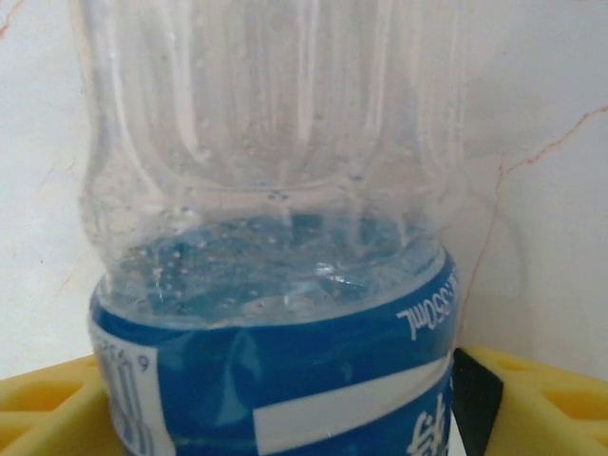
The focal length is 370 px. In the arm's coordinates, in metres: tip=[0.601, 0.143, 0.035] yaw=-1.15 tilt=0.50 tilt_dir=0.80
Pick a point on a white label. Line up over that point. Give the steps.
White label: pixel (127, 365)
Where the gripper would land: (307, 361)
Offset right in the image ≈ -0.019 m
Offset up in the image ≈ 0.013 m
Image right, in the arm's axes = (cos(yaw), sin(yaw)) = (cos(-1.15), sin(-1.15)) = (0.408, -0.913)
Image up, in the arm's axes = (-sin(yaw), cos(yaw)) = (0.913, 0.408)
Move = offset right · image right + offset up · image up = -0.019 · (0.408, -0.913) + 0.013 · (0.913, 0.408) = (0.004, 0.023) m
New position = tip + move = (0.601, 0.143) + (0.004, 0.023) = (0.605, 0.166) m
Length of the move = √(0.004² + 0.023²) = 0.023 m
Lined up before moving (within 0.02 m)? 0.023 ≥ 0.02, so no
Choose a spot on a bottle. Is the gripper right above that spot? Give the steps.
Bottle: pixel (271, 185)
Where the gripper would land: (307, 361)
Offset right in the image ≈ -0.012 m
Offset up in the image ≈ 0.046 m
Image right, in the arm's axes = (cos(yaw), sin(yaw)) = (cos(-1.15), sin(-1.15)) = (0.408, -0.913)
Image up, in the arm's axes = (-sin(yaw), cos(yaw)) = (0.913, 0.408)
Move = offset right · image right + offset up · image up = -0.012 · (0.408, -0.913) + 0.046 · (0.913, 0.408) = (0.037, 0.030) m
New position = tip + move = (0.601, 0.143) + (0.037, 0.030) = (0.638, 0.173) m
Length of the move = √(0.037² + 0.030²) = 0.048 m
Lined up (within 0.02 m)? 0.048 ≥ 0.02, so no
